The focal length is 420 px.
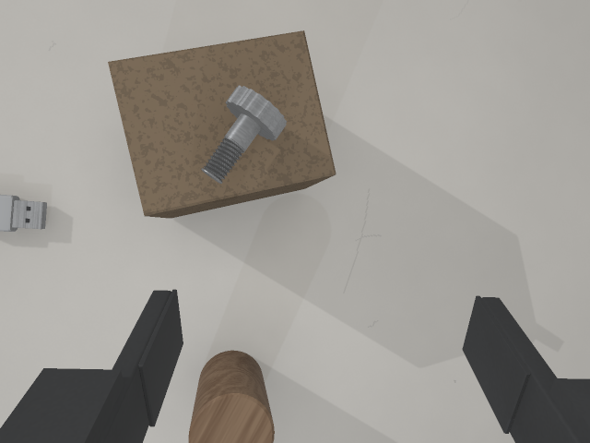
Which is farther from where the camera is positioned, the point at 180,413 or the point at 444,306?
the point at 444,306

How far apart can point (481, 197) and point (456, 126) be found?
0.040 metres

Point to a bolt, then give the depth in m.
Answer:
(244, 129), 0.128 m

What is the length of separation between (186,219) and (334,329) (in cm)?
9.1

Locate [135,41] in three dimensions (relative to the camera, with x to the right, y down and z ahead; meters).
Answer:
(-0.075, -0.085, 0.197)

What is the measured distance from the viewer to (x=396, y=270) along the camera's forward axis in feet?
0.711

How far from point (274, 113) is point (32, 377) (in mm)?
165

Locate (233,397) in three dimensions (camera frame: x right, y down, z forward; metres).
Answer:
(-0.022, 0.063, 0.150)

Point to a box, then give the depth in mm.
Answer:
(197,117), 139 mm

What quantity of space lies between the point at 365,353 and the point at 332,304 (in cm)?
3.1

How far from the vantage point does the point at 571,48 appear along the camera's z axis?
0.765 ft

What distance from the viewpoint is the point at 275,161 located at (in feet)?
0.468

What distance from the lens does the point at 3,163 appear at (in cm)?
18.8

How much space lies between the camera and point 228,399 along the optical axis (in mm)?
150

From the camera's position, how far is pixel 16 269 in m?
0.189

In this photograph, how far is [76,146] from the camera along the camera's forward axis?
0.193m

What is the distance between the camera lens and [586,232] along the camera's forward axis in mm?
234

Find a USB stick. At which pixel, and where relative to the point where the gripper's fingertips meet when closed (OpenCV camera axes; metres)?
[21, 213], offset (-0.128, -0.032, 0.063)

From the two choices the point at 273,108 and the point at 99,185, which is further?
the point at 99,185

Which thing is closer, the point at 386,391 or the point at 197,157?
the point at 197,157

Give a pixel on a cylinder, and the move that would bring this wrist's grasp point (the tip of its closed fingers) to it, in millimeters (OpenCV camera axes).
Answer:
(231,402), offset (-31, 37, 30)
